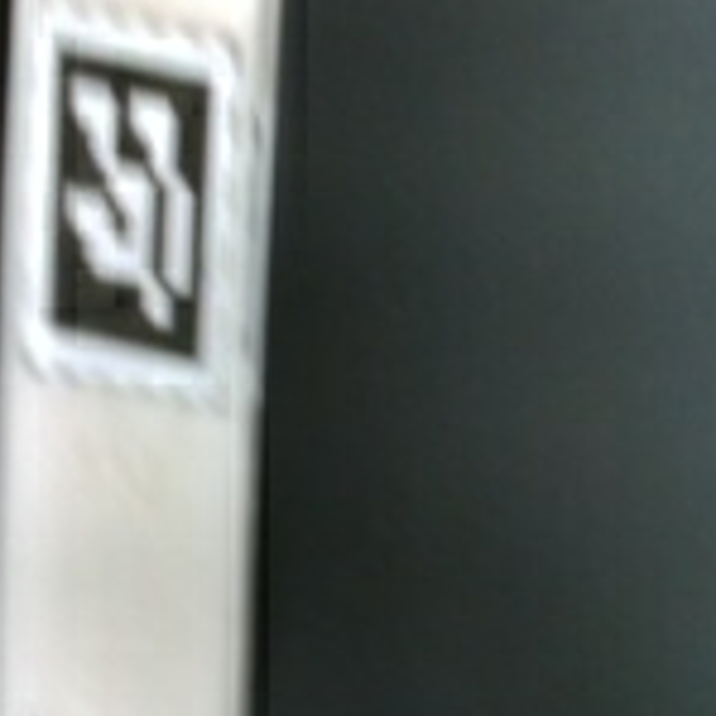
**Question:** From this vantage point, how far off is point (511, 526) (centimeters)?
**Answer:** Depth: 12.9 centimetres.

**Question:** which of point (175, 55) and point (641, 64) does the camera see from farther away
**Answer:** It would be point (641, 64).

**Question:** camera to point (50, 2) distance pls
[centimeters]
**Answer:** Its depth is about 9.4 centimetres.

**Question:** Tell me whether point (684, 228) is closer to the camera than point (213, 338).
**Answer:** Nope

